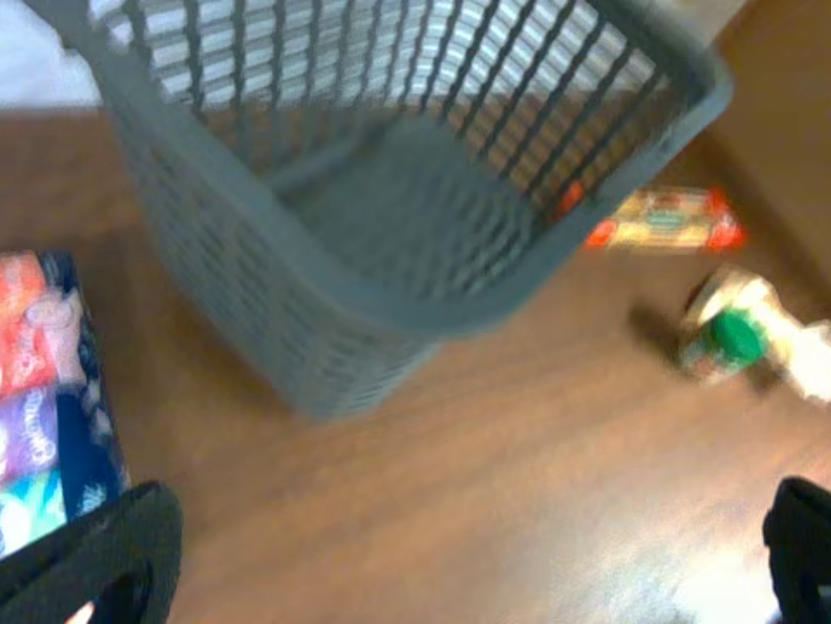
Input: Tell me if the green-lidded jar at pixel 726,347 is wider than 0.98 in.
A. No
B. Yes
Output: B
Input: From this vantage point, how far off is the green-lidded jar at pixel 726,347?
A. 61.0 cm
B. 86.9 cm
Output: A
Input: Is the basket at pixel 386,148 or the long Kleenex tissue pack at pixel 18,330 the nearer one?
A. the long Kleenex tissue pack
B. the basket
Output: A
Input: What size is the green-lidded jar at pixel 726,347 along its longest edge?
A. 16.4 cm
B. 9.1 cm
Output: B
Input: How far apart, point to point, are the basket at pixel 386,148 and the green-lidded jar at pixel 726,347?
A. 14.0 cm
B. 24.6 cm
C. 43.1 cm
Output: C
